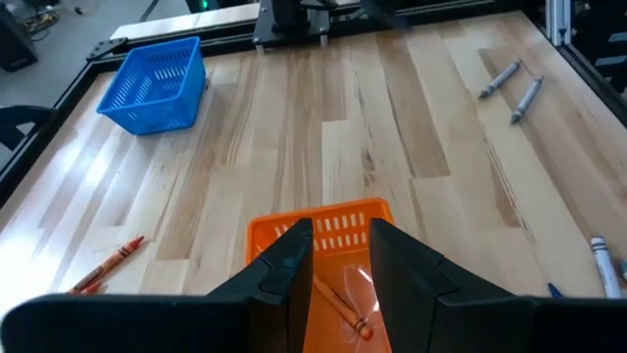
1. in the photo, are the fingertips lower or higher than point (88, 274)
Higher.
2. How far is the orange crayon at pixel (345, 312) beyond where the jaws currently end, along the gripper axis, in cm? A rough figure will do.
Roughly 11 cm.
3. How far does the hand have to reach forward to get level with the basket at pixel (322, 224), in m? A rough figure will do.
Roughly 0.14 m.
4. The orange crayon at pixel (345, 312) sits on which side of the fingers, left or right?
Right.
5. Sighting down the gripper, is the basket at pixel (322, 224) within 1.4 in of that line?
Nope.
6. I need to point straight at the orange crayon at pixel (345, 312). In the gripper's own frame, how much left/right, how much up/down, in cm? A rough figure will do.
1 cm to the right and 13 cm down.
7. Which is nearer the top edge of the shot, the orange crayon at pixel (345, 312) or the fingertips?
The fingertips.
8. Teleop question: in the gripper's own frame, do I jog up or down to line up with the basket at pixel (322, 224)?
Down.
